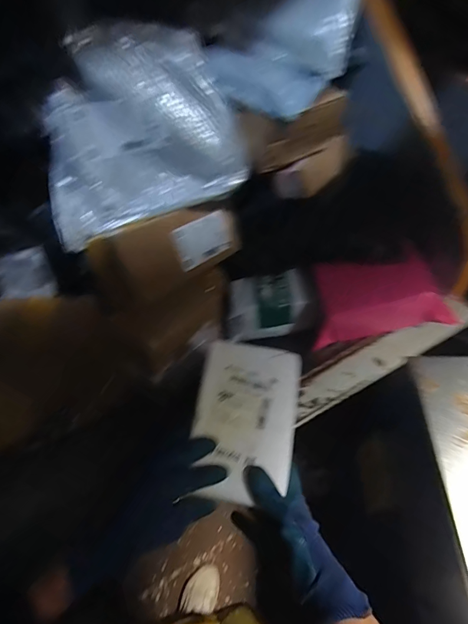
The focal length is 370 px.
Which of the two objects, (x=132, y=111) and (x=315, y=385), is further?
(x=315, y=385)

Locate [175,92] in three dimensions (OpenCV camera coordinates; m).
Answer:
(-0.089, -0.333, 0.563)

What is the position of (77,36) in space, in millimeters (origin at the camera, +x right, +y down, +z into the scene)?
(-211, -371, 499)

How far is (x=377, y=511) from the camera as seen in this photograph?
30.18 inches

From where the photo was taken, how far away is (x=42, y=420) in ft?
2.21

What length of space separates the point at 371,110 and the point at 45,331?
0.74 metres

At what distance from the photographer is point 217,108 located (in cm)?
59.0

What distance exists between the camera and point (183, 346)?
0.63m

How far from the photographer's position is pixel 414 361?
2.132ft

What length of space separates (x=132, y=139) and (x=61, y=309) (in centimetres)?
28.8

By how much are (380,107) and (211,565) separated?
52.18 inches

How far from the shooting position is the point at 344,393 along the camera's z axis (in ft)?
2.02

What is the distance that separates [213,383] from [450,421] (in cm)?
37.5

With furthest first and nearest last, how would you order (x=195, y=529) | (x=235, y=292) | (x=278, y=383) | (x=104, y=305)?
(x=195, y=529) > (x=235, y=292) > (x=104, y=305) > (x=278, y=383)

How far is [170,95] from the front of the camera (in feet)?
1.84

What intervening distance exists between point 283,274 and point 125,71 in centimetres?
42.6

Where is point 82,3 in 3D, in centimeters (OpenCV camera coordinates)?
(-23.1, -47.1, 56.7)

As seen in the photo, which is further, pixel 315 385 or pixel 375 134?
pixel 375 134

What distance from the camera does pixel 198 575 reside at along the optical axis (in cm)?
113.3

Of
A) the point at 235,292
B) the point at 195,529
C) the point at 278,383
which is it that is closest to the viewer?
the point at 278,383

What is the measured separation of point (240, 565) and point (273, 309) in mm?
934

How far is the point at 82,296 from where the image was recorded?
1.956 ft

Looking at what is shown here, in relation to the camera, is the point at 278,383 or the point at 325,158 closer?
the point at 278,383
